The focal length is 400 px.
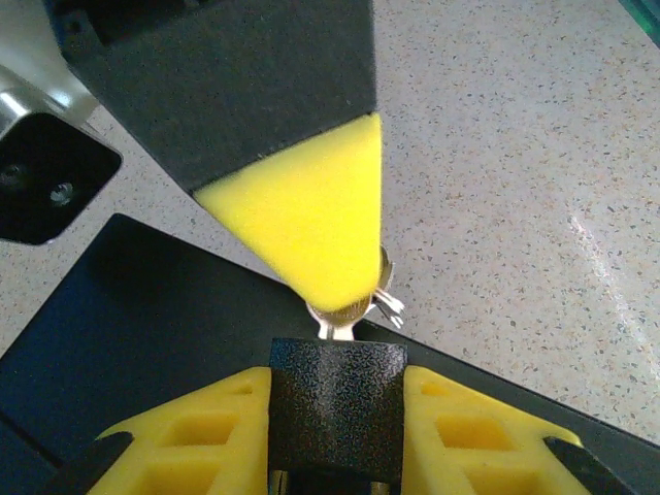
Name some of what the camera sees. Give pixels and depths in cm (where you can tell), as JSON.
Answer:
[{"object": "key", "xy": [384, 299]}, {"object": "padlock", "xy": [338, 397], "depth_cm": 8.4}]

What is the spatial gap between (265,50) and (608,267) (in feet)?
0.943

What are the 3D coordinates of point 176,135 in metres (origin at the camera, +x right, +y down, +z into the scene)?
(-0.023, -0.017, 0.061)

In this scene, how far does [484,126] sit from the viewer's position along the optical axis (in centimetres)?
33.4

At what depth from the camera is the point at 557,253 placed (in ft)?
0.905

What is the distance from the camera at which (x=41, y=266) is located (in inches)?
14.90

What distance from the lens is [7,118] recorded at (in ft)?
0.325

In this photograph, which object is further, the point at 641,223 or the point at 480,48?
the point at 480,48

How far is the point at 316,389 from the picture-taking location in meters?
0.085

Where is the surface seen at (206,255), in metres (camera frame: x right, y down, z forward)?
(-0.040, 0.003, 0.130)

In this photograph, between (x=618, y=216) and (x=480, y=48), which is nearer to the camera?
(x=618, y=216)

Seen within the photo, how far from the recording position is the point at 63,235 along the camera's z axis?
0.390m

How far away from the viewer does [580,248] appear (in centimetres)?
27.4

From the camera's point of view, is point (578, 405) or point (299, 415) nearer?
point (299, 415)

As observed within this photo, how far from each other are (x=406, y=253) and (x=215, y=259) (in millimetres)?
197

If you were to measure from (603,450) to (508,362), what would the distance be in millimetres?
166

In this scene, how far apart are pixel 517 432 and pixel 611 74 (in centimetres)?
37.5

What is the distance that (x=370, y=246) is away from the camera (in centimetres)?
7.9
